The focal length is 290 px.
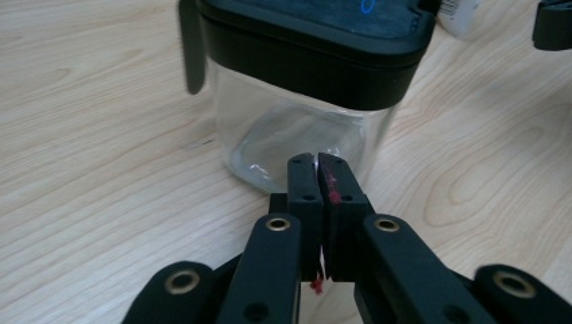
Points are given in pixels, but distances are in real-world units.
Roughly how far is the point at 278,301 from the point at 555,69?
1.046 feet

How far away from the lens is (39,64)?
0.20m

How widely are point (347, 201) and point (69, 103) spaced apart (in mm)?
188

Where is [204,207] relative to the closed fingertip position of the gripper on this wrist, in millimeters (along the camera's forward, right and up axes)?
(27, -49, -14)

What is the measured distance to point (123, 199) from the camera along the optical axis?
0.14 meters

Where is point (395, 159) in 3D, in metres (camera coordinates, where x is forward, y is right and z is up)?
(0.168, 0.063, 0.001)

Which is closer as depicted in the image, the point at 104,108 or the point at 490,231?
the point at 490,231

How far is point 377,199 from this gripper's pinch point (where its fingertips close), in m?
0.05

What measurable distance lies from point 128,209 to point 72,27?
0.19 meters

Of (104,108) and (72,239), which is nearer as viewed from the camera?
(72,239)

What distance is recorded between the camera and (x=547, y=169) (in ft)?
0.56

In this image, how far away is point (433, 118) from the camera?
19.5 centimetres

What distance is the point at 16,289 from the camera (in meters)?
0.11

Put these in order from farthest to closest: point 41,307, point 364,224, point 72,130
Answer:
point 72,130 → point 41,307 → point 364,224

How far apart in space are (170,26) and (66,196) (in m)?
0.17

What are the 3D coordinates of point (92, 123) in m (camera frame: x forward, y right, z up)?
(0.170, -0.113, 0.023)

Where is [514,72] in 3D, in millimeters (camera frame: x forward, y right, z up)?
(240, 189, 74)

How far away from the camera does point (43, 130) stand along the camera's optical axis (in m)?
0.16

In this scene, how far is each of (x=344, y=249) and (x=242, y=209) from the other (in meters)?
0.07

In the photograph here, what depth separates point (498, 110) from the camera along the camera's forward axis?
8.08 inches

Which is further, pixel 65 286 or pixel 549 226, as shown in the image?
pixel 549 226

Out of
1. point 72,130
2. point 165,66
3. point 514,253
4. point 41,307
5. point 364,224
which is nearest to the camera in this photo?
point 364,224

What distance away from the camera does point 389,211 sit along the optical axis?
0.477 ft

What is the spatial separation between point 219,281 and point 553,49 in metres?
0.21

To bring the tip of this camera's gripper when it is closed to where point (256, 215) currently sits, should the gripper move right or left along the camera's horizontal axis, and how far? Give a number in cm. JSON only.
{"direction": "left", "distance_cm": 2.3}

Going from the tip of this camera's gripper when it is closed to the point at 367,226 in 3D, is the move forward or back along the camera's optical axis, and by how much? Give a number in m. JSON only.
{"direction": "back", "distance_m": 0.042}

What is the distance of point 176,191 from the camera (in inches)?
5.69
